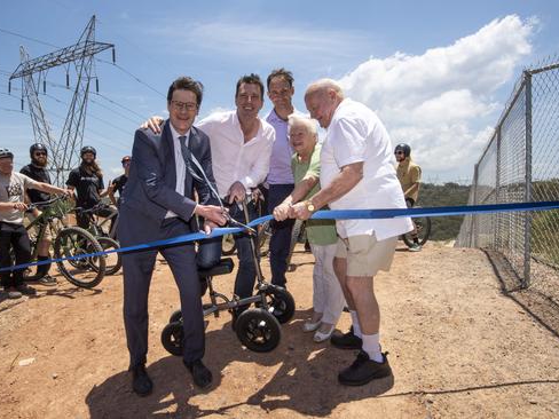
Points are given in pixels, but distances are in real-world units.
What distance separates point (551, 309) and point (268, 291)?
292 centimetres

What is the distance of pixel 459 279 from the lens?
5599 mm

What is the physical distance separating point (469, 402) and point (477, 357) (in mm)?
683

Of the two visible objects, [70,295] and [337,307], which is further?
[70,295]

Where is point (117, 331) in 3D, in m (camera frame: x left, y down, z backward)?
(1.80, 1.35, -4.36)

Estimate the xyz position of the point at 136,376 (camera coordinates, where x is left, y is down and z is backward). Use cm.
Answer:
(114, 134, -317)

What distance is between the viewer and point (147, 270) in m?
3.09

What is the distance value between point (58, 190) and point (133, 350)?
3702mm

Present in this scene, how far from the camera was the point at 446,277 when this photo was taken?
5.73 m

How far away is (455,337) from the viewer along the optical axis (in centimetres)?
384

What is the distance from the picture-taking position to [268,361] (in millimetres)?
3520

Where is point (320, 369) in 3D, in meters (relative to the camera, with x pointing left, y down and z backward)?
(-0.32, 1.30, -3.35)

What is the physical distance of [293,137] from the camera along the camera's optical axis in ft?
11.8

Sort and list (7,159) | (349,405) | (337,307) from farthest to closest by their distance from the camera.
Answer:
1. (7,159)
2. (337,307)
3. (349,405)

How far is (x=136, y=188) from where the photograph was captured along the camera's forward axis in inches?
117

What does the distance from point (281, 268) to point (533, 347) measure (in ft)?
7.43

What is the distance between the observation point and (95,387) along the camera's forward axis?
3.36 m

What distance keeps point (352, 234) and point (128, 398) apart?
216 cm

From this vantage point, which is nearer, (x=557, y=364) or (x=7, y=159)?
(x=557, y=364)

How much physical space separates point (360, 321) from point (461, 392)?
83cm

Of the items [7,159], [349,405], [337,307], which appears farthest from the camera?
[7,159]

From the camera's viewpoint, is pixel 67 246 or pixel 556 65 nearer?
pixel 556 65

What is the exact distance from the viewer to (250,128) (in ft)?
12.1
